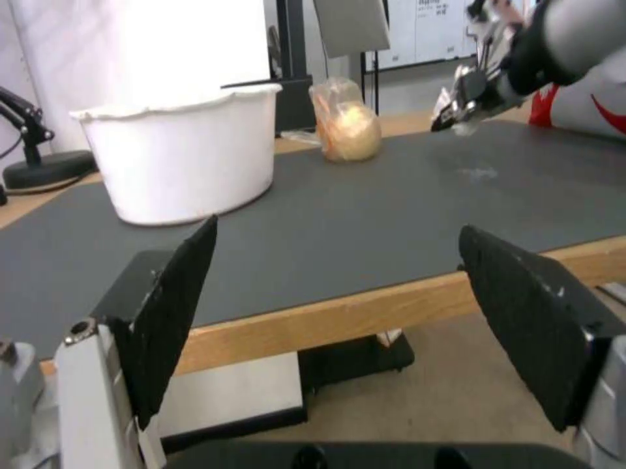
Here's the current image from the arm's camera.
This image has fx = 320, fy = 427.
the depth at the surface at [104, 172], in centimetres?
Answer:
about 33.4 centimetres
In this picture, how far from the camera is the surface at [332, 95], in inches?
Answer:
about 18.0 inches
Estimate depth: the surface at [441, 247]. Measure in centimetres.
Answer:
about 26.0 centimetres
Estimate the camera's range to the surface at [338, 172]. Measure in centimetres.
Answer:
about 44.8 centimetres
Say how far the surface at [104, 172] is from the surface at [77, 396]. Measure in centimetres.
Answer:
about 32.9 centimetres
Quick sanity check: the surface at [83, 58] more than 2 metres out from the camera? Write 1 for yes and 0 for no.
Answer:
0
